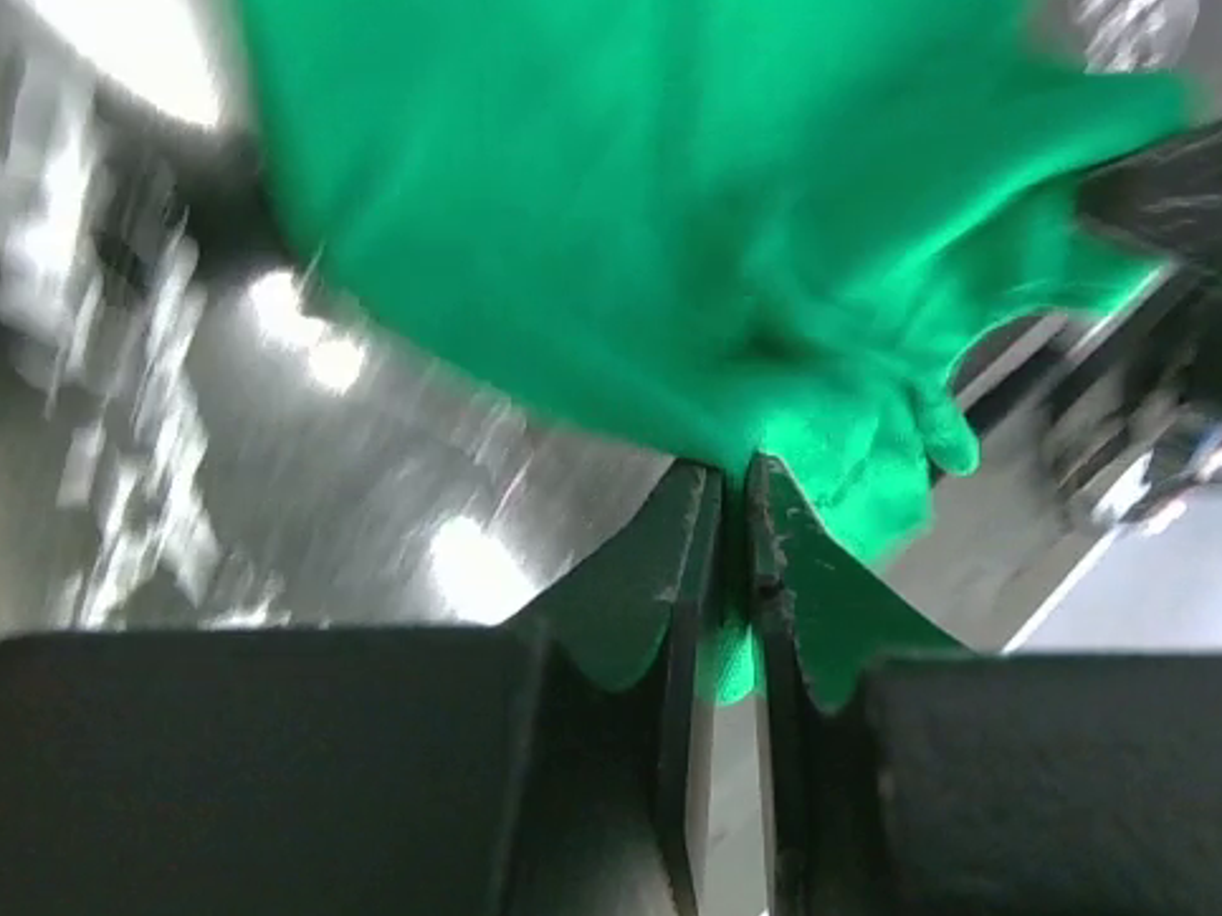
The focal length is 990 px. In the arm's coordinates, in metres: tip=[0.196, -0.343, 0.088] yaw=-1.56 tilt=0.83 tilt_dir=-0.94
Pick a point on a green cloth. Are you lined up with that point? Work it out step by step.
Green cloth: pixel (656, 102)
Where the gripper would land, going straight down: (530, 349)
Gap right in the image ≈ 0.039 m
Gap up in the image ≈ 0.042 m
Image right, in the arm's axes = (cos(yaw), sin(yaw)) = (cos(-1.56), sin(-1.56)) = (0.011, -1.000)
Image up, in the arm's axes = (-sin(yaw), cos(yaw)) = (1.000, 0.011)
Move = gap right * image right + gap up * image up = 0.039 * (0.011, -1.000) + 0.042 * (1.000, 0.011) = (0.042, -0.039) m
New position = tip + move = (0.196, -0.343) + (0.042, -0.039) = (0.238, -0.382) m
Distance to move = sqrt(0.042^2 + (-0.039)^2) = 0.057 m
Lined up (within 0.02 m)? 0.057 >= 0.02, so no
